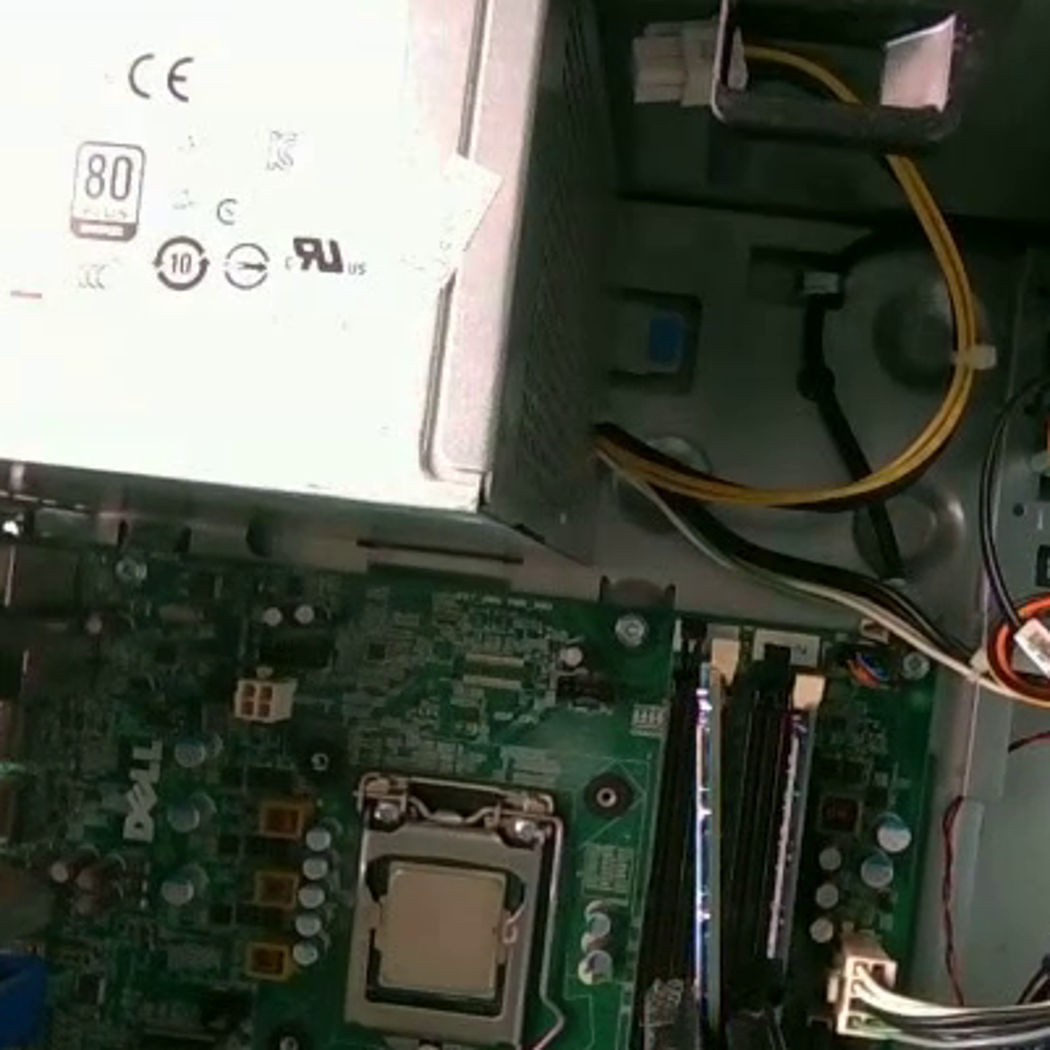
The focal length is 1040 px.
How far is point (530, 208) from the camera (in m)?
0.13
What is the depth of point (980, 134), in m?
0.21
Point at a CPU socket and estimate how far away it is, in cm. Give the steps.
Position in the image: (459, 862)
Endpoints: (447, 1041), (464, 783)
Size in the image = √((464 - 447)² + (1041 - 783)²) = 259 px
Actual size ≈ 6.6 cm
Distance = focal length × actual size / size in the image = 1040 × 6.6 / 259 = 26.5 cm
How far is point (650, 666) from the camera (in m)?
0.27
